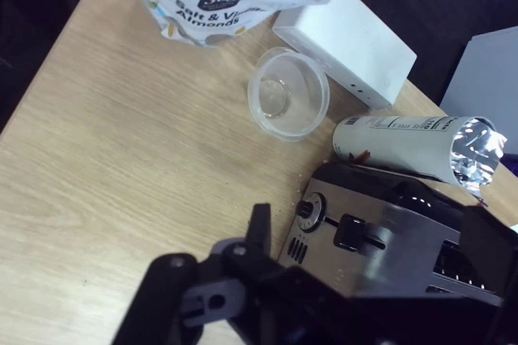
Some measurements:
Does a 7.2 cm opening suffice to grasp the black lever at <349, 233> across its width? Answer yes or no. yes
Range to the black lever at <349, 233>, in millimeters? 341 mm
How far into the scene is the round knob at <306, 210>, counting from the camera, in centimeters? 42.2 cm
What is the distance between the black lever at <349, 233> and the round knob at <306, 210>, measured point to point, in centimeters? 9.3 cm
